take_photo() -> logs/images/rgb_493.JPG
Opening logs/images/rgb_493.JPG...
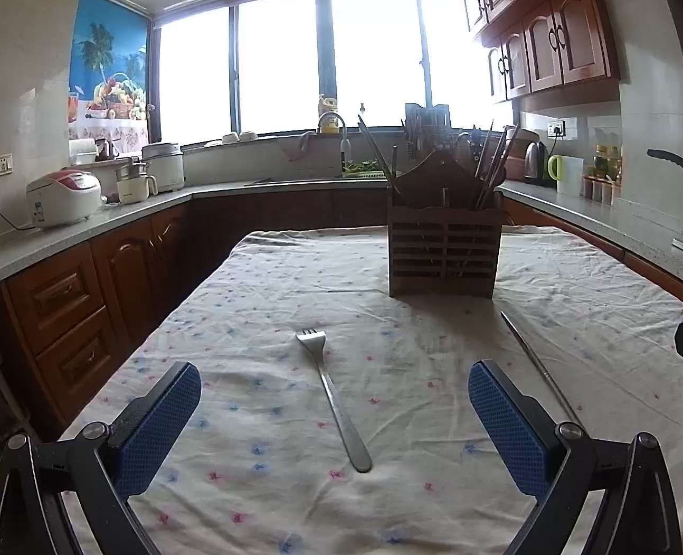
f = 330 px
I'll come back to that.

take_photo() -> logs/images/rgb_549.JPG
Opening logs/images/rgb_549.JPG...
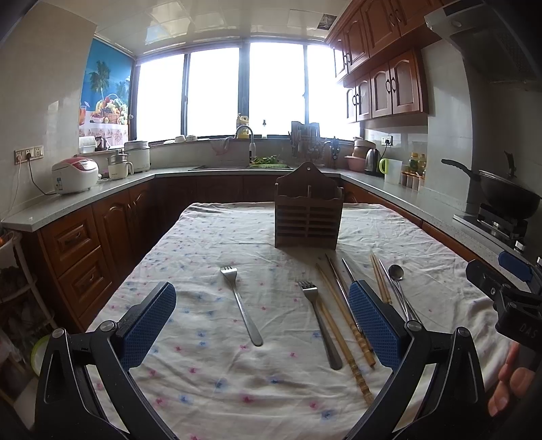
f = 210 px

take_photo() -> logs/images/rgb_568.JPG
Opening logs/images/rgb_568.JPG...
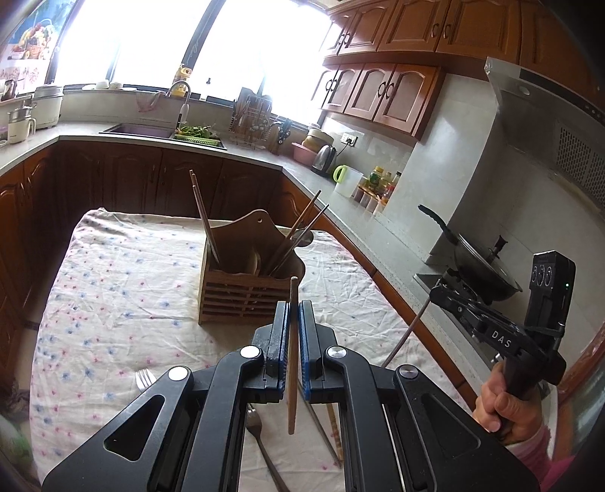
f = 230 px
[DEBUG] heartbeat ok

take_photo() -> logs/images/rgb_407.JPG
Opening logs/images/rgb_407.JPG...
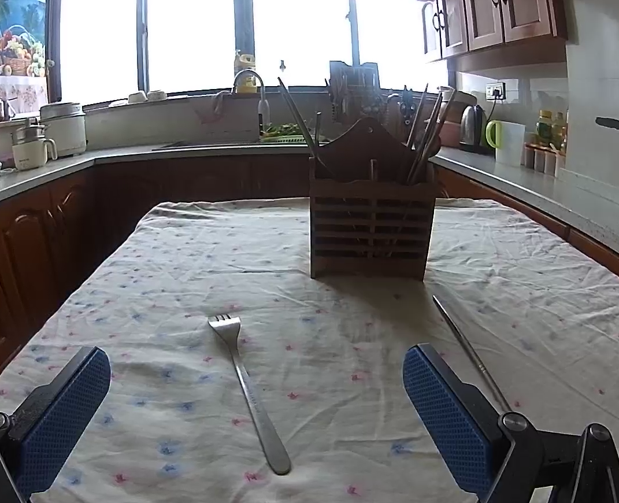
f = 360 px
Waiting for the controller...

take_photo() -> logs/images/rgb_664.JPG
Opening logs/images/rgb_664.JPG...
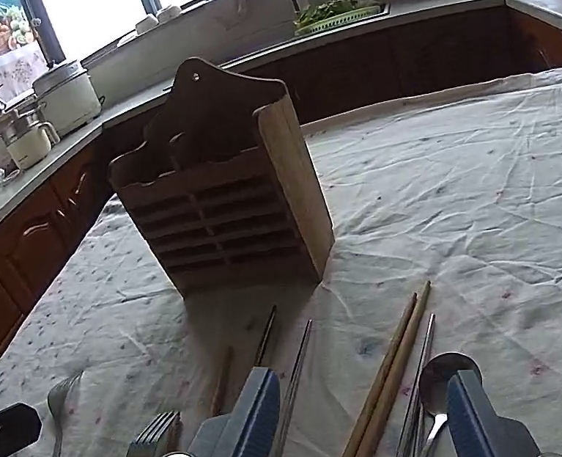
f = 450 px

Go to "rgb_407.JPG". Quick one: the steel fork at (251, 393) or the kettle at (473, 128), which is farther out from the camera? That's the kettle.
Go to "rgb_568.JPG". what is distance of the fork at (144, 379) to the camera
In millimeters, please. That's 227 mm.
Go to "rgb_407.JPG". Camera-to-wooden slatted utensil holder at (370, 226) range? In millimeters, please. Depth: 403 mm.
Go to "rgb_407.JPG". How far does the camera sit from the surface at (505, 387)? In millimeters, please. The camera is 243 mm from the surface at (505, 387).
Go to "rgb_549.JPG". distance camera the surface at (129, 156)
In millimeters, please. I'd estimate 1564 mm.
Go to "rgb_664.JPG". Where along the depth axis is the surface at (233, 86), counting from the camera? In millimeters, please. Looks like 349 mm.
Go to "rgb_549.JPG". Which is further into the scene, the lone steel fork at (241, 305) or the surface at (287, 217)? The surface at (287, 217) is deeper.
